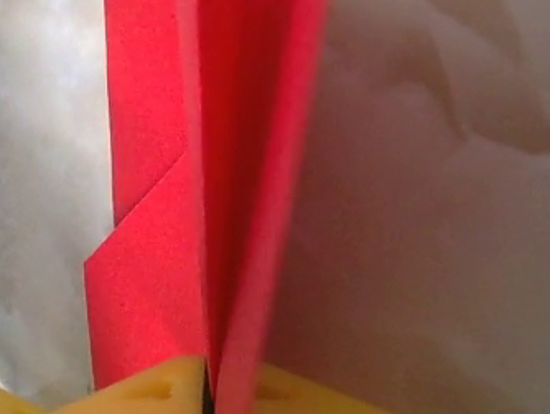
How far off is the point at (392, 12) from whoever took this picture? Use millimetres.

79

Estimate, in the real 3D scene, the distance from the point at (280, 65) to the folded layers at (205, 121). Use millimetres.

14

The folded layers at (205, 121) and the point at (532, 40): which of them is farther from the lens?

folded layers at (205, 121)

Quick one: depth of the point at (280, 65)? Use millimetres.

91

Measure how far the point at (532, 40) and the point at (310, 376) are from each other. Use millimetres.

60

